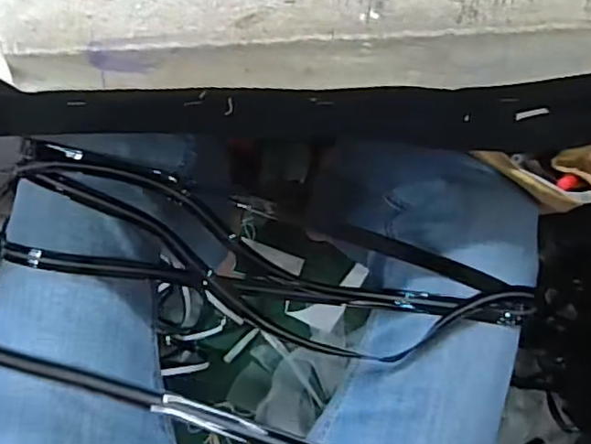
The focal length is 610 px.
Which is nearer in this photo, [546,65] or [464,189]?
[546,65]

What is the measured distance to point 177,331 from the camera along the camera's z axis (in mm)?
960

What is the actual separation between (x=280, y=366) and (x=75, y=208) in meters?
0.625

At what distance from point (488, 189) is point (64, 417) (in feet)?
1.098

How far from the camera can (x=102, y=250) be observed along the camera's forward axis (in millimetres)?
428

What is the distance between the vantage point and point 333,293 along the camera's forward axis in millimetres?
456

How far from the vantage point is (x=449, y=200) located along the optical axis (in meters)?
0.445

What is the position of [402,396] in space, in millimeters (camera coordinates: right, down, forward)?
(73, 119, 423)

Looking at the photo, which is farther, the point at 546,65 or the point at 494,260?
the point at 494,260

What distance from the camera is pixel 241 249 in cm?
47.9

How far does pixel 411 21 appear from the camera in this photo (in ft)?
1.002

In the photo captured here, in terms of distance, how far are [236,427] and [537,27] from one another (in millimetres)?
269

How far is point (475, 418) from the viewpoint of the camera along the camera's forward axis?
1.371 feet

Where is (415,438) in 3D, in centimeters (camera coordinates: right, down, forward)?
(8.0, 14.4, 41.5)

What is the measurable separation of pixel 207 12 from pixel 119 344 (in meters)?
0.242

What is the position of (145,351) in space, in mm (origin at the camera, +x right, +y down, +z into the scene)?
(-109, 94, 452)

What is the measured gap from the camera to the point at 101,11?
295 mm

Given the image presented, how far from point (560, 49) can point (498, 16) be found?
1.47 inches

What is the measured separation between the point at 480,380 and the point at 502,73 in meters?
0.208

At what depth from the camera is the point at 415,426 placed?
16.40 inches
